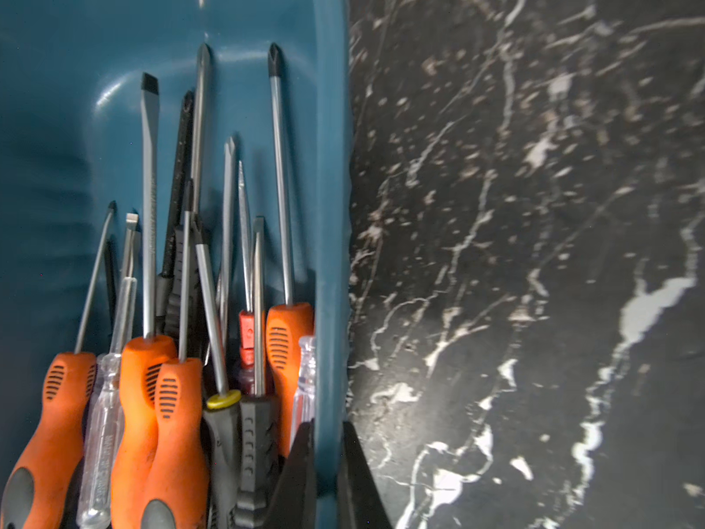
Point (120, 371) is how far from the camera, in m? About 0.121 meters from the camera.
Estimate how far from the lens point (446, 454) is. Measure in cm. The depth is 14.3 centimeters.
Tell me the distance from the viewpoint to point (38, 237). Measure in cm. I'd estimate 12.6 centimeters.
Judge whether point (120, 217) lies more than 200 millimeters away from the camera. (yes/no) No
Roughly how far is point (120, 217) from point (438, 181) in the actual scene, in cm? approx 15.5 centimeters
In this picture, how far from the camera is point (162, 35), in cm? Roughly 12.4 centimeters.
